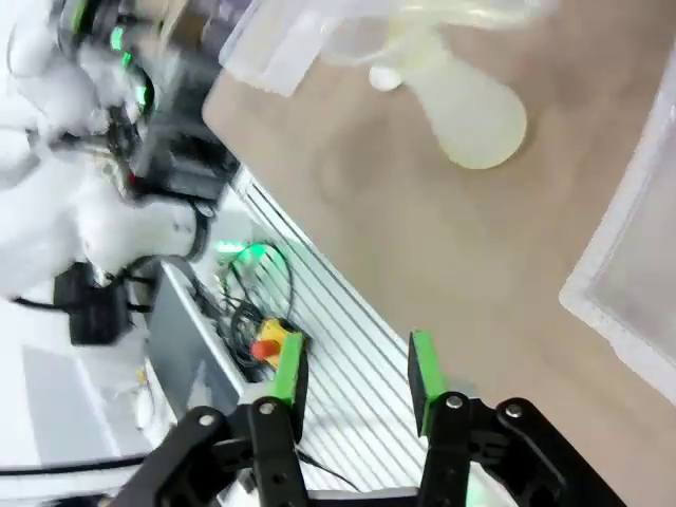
Depth comparison between the point at (477,417) and the point at (581,352): which is farther?

the point at (581,352)

Depth comparison between the point at (310,136) and the point at (195,425): which is farther?

the point at (310,136)

Depth comparison between the point at (623,398) and the point at (112,398): which is farther?

the point at (112,398)

What's the camera's distance to the point at (23,408)?

77.3cm

Find the distance between the point at (477,417) and the point at (310,136).

54.2cm

